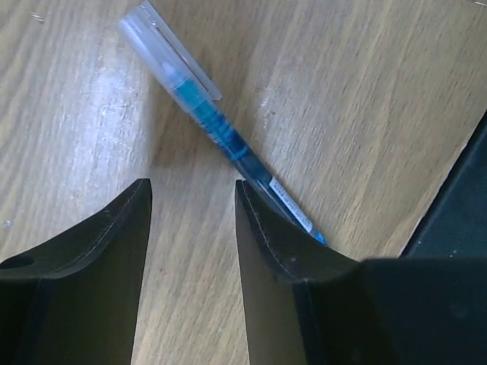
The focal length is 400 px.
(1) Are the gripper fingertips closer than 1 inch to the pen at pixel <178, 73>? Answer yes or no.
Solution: no
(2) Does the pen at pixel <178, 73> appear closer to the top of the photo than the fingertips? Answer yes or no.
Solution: yes
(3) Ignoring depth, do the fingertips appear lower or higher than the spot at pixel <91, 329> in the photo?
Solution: higher
